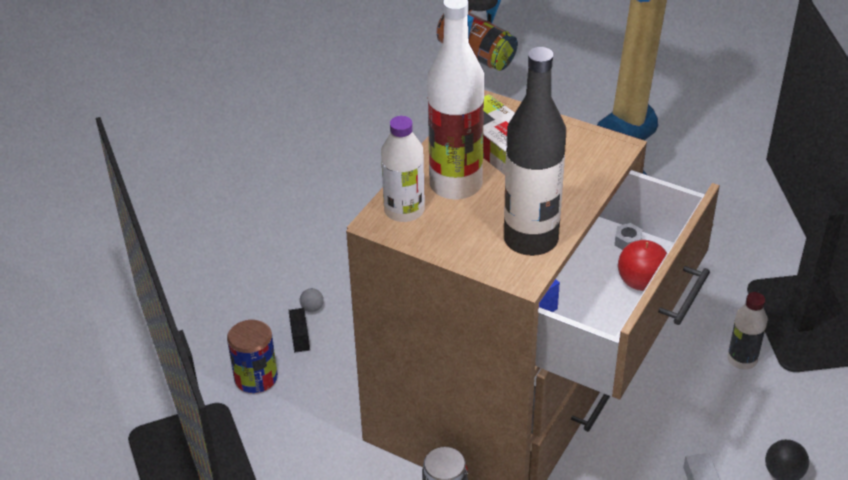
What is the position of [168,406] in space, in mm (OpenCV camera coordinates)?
(-425, 277, 2174)

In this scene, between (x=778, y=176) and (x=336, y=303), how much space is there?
82.7 cm

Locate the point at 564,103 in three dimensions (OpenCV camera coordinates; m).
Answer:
(0.297, -0.288, 2.764)

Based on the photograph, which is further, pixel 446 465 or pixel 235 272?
pixel 235 272

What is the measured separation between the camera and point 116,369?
2236 mm

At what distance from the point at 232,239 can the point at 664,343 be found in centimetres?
82.5

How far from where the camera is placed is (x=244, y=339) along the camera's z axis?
2133 mm

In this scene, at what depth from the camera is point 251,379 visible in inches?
85.11

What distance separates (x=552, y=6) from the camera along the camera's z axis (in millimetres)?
3037

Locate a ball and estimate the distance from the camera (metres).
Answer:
(787,460), 1.998 metres

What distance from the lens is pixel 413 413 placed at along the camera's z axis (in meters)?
1.99

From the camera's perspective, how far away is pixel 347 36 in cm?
296.1

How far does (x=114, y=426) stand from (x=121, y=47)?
1102mm

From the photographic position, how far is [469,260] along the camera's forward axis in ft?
5.76

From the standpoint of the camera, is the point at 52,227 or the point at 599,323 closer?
the point at 599,323

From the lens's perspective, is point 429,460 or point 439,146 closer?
point 439,146

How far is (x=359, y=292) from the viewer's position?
1.87 metres

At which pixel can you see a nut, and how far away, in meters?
(625, 233), 1.991 meters

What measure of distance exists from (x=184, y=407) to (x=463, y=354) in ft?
1.29
